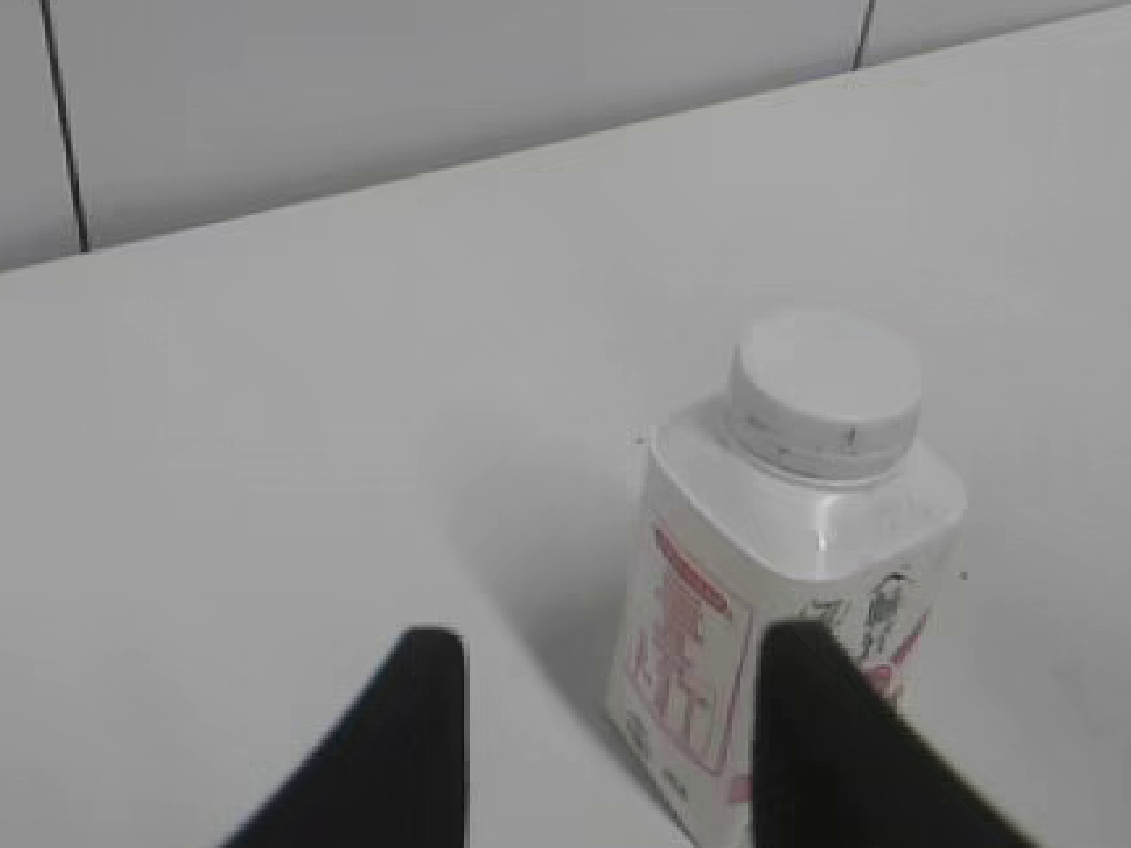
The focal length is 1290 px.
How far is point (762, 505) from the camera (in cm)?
26.4
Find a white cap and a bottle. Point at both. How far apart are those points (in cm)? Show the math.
White cap: pixel (827, 384), depth ≈ 26.1 cm
Bottle: pixel (799, 500), depth ≈ 26.2 cm
Gap across the image ≈ 2.4 cm
Depth gap = 26.2 − 26.1 = 0.1 cm
Straight-line distance = √(gap across the image² + depth gap²) = √(2.4² + 0.1²) = 2.4 cm
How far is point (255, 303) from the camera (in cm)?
46.9
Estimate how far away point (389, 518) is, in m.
0.390
